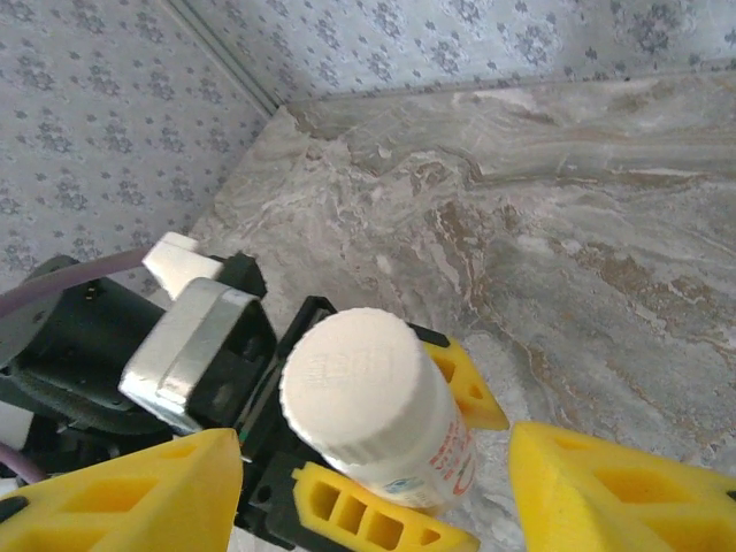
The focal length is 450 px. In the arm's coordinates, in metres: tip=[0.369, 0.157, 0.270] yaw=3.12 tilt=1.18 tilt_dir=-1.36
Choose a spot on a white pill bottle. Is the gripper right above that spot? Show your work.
White pill bottle: at (357, 391)
Where the gripper would land: below the image
Error right in the image ~ -0.011 m
Error up in the image ~ 0.019 m
Image right, in the arm's axes = (cos(yaw), sin(yaw)) = (cos(3.12), sin(3.12)) = (-1.000, 0.022)
Image up, in the arm's axes = (-sin(yaw), cos(yaw)) = (-0.022, -1.000)
Move = error right * image right + error up * image up = -0.011 * (-1.000, 0.022) + 0.019 * (-0.022, -1.000) = (0.011, -0.019) m
New position = tip + move = (0.369, 0.157) + (0.011, -0.019) = (0.380, 0.138) m
Distance to move = sqrt(0.011**2 + (-0.019)**2) = 0.022 m
Lined up (within 0.02 m)? 0.022 >= 0.02, so no
